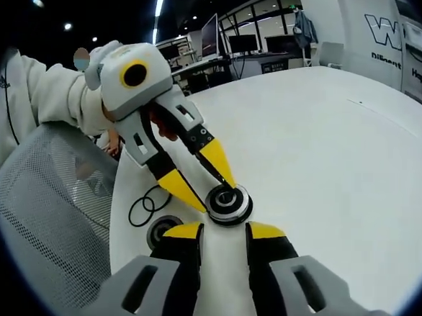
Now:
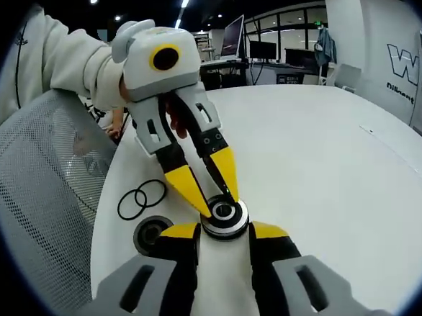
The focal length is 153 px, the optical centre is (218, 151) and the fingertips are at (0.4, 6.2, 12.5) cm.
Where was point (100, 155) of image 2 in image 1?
[103, 174]
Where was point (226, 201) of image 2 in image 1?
[226, 189]
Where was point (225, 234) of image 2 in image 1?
[230, 219]
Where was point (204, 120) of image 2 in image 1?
[187, 120]
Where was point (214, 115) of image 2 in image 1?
[195, 113]
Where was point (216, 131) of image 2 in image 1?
[200, 127]
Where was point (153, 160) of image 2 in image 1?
[146, 170]
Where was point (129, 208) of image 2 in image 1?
[139, 215]
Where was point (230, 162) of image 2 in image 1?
[219, 153]
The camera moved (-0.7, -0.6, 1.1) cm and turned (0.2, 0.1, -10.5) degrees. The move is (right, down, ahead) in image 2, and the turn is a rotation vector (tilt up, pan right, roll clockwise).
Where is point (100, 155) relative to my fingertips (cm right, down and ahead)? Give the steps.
Match in image 1: (103, 174)
Lens distortion: too large to triangulate
Depth ≈ 23.0 cm
Right of the camera ≈ -22.9 cm
Down from the camera ≈ 0.7 cm
Offset = (right, down, depth) − fingertips = (-22.9, 0.7, 23.0) − (0.4, 6.2, 12.5) = (-23.3, -5.5, 10.5) cm
Between the fingers? no
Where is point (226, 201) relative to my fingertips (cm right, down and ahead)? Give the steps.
Match in image 1: (226, 189)
Lens distortion: small
Corrected for the turn = (226, 189) rotated by (-0.2, -0.1, 10.5) degrees = (219, 190)
Shift in y = 190 − 201 = -11 px
Pixels from centre = 190 − 151 = 39 px
Depth = (focal length × move down − pixels from centre × move ahead) / shift = (153 × (-0.6) − 39 × 1.1) / (-11) = (-91.8 − 42.9) / (-11) = -134.7 / (-11) = 12.2 cm
Right of the camera ≈ 0.7 cm
Down from the camera ≈ 4.2 cm
Offset = (right, down, depth) − fingertips = (0.7, 4.2, 12.2) − (0.4, 6.2, 12.5) = (0.3, -2.0, -0.3) cm
Between the fingers? no
